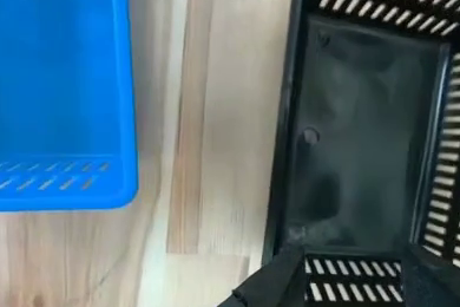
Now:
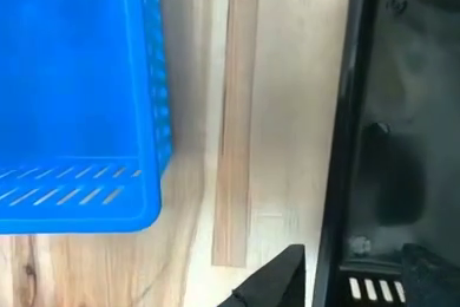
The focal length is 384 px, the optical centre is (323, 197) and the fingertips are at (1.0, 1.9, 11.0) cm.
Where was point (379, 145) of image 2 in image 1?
[310, 151]
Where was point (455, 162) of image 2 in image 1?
[369, 164]
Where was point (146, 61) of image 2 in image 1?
[132, 72]
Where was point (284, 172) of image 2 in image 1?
[232, 172]
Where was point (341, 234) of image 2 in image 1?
[281, 223]
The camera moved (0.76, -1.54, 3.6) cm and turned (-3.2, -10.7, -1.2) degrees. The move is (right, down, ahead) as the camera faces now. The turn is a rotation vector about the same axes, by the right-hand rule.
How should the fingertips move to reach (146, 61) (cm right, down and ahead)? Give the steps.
In image 1: (132, 72)
Lens distortion: small
Without the rotation = (132, 72) rotated by (3.2, 10.7, 1.2) degrees = (215, 54)
Disparity in x = 215 − 146 = 69 px
Pixels from centre = 215 − 323 = -108 px
Depth = (focal length × move right − pixels from centre × move ahead) ÷ disparity = (384 × 0.76 − (-108) × 3.6) ÷ 69 = (291.84 − (-388.8)) ÷ 69 = 680.64 ÷ 69 = 9.9 cm
Right of the camera = (x − centre x) × depth ÷ focal length = (146 − 323) × 9.9 ÷ 384 = -4.6 cm
Down from the camera = (y − centre y) × depth ÷ focal length = (61 − 197) × 9.9 ÷ 384 = -3.5 cm
Offset = (right, down, depth) − fingertips = (-4.6, -3.5, 9.9) − (1.0, 1.9, 11.0) = (-5.6, -5.4, -1.1) cm
Would closing now pinch that exact spot? no
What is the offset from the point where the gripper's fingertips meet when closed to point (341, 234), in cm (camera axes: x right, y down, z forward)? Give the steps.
In image 1: (281, 223)
Lens distortion: small
Without the rotation = (281, 223) rotated by (3.2, 10.7, 1.2) degrees = (353, 201)
Disparity in y = 201 − 234 = -33 px
Pixels from centre = 201 − 197 = 4 px
Depth = (focal length × move down − pixels from centre × move ahead) ÷ disparity = (384 × (-1.54) − 4 × 3.6) ÷ (-33) = (-591.36 − 14.4) ÷ (-33) = -605.76 ÷ (-33) = 18.4 cm
Right of the camera = (x − centre x) × depth ÷ focal length = (341 − 323) × 18.4 ÷ 384 = 0.9 cm
Down from the camera = (y − centre y) × depth ÷ focal length = (234 − 197) × 18.4 ÷ 384 = 1.8 cm
Offset = (right, down, depth) − fingertips = (0.9, 1.8, 18.4) − (1.0, 1.9, 11.0) = (-0.1, -0.1, 7.4) cm
Would closing now pinch that exact spot? no
